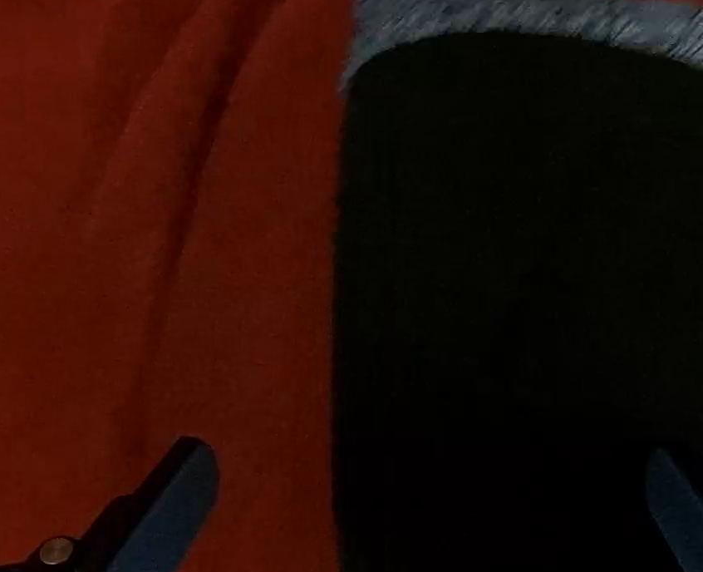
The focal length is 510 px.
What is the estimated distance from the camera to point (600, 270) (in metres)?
0.11

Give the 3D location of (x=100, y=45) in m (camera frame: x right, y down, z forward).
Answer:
(-0.102, -0.093, 0.170)

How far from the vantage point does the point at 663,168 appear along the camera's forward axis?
0.363 ft

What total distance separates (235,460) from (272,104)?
4.82 inches

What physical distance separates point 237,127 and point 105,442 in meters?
0.12

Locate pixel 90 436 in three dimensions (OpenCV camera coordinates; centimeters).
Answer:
(-9.3, 5.1, 15.8)

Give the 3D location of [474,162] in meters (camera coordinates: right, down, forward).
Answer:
(0.029, -0.030, 0.117)

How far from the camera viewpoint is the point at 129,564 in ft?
0.25

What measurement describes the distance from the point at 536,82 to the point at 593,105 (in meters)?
0.02

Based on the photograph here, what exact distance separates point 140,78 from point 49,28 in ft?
0.17

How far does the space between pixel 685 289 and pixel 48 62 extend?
228 millimetres

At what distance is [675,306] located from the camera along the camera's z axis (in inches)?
4.18

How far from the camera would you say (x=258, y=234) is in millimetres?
169

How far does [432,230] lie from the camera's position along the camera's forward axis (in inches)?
4.65

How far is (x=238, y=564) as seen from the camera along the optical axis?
145 mm

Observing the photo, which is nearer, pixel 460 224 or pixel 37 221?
pixel 460 224

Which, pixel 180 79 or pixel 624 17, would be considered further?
pixel 180 79

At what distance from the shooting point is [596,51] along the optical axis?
114mm

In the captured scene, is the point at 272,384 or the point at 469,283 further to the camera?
the point at 272,384

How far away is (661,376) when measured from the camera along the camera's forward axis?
103mm

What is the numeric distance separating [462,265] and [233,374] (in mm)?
85
